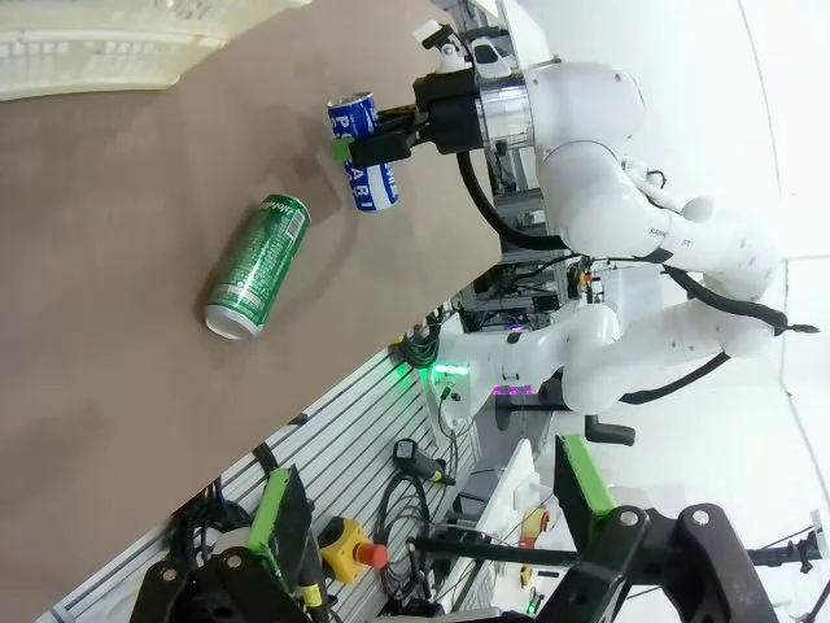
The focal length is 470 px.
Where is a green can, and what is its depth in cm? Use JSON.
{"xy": [258, 264], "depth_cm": 38.3}
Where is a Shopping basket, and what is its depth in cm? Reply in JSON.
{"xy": [118, 59], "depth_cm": 24.4}
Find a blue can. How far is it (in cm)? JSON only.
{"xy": [374, 187], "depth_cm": 53.0}
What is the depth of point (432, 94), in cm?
44.8
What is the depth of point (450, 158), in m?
0.857
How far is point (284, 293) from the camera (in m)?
0.472
